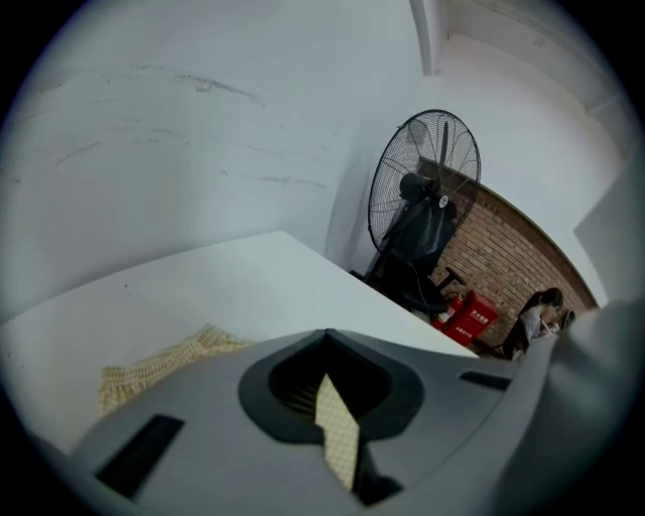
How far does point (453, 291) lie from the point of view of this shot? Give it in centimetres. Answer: 123.3cm.
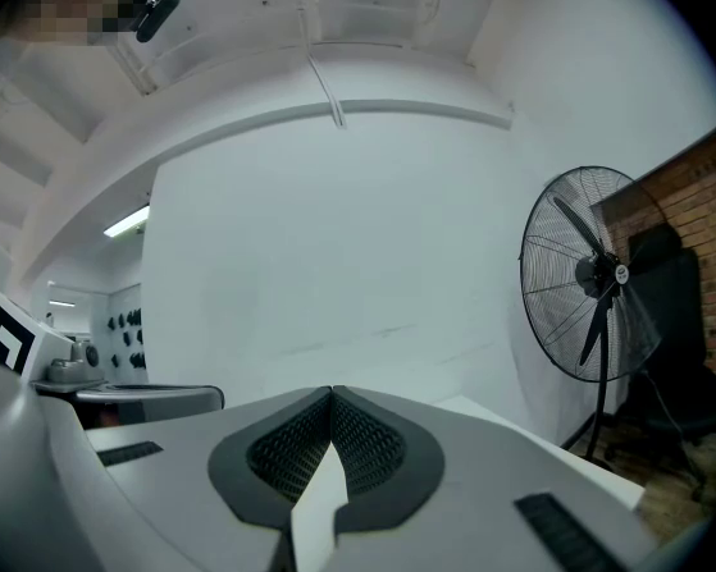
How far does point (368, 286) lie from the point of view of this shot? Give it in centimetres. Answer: 64.7cm.
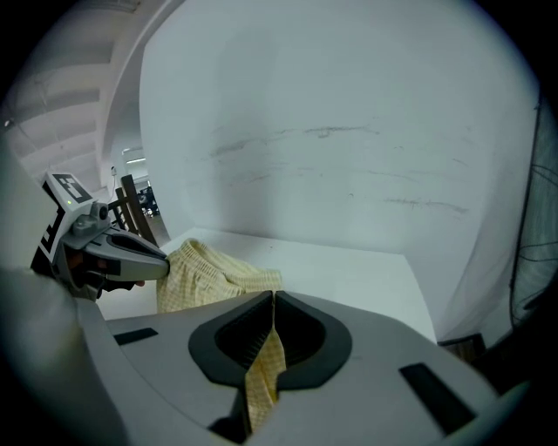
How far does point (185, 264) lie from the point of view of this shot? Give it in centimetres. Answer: 14.2cm.
